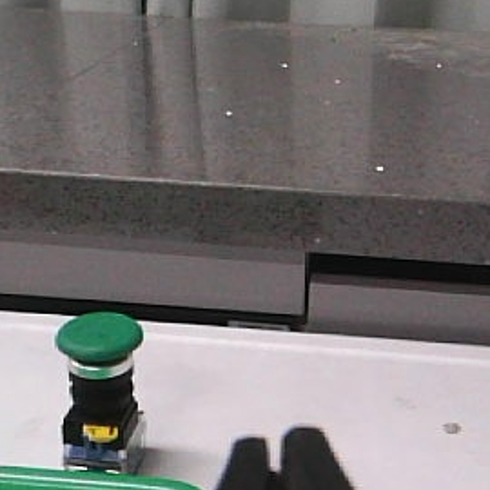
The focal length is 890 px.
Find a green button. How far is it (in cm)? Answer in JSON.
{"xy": [104, 336], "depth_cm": 39.7}
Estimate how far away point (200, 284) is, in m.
0.567
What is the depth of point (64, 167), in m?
0.541
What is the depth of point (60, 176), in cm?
53.1
